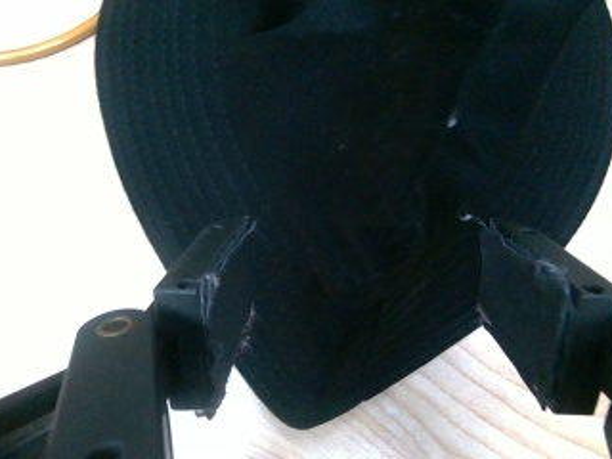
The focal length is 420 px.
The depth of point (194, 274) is 7.6 cm.
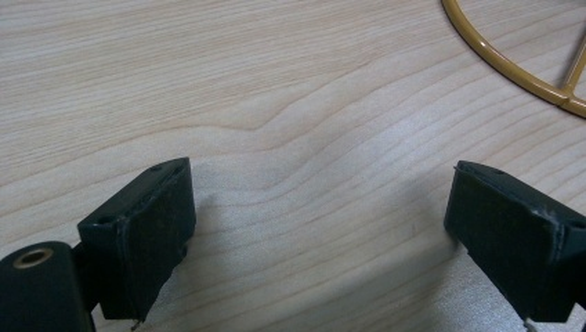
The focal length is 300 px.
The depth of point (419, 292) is 11.9 cm.
